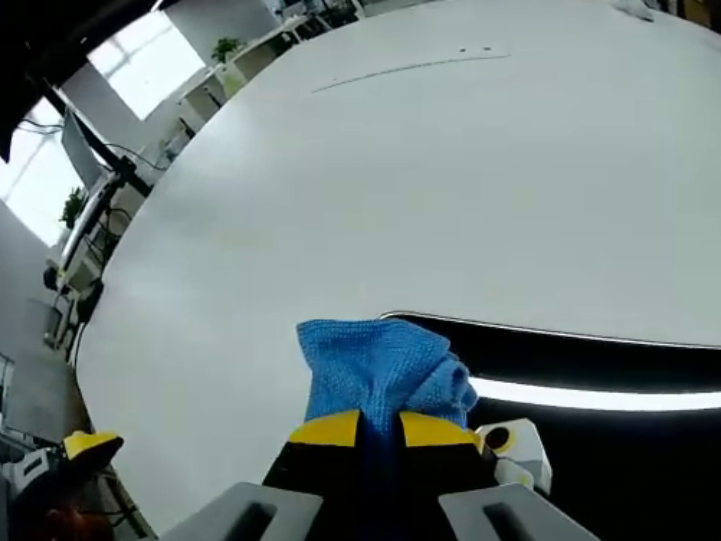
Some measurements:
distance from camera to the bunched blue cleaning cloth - 4.1 inches
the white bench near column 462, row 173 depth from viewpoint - 7.6 inches
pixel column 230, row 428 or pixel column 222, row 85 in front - Pixel column 230, row 428
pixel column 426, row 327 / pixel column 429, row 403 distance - 2.0 inches
